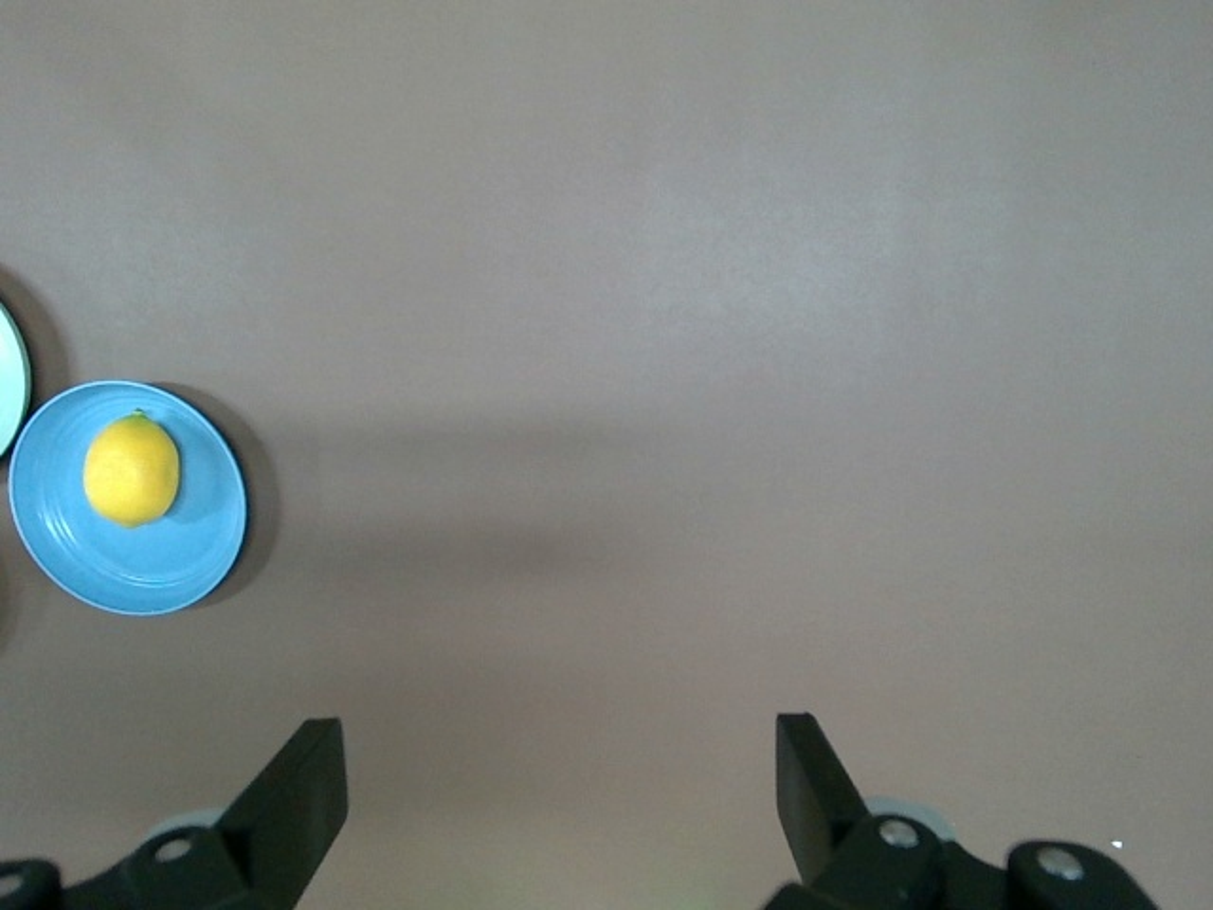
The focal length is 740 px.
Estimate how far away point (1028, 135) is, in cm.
54.6
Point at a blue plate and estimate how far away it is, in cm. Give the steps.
Pixel: (158, 567)
Opposite edges: (127, 382), (127, 613)
Span in the image = 613 - 382 = 231 px
Real span: about 19.6 cm
Distance = focal length * real span / span in the image = 740 * 19.6 / 231 = 62.8 cm
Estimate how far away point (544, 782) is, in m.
0.65
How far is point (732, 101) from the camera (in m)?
0.55
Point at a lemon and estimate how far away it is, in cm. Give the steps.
Pixel: (133, 465)
Opposite edges: (96, 436), (168, 508)
Span in the image = sqrt((168 - 96)^2 + (508 - 436)^2) = 102 px
Real span: about 7.5 cm
Distance = focal length * real span / span in the image = 740 * 7.5 / 102 = 54.4 cm
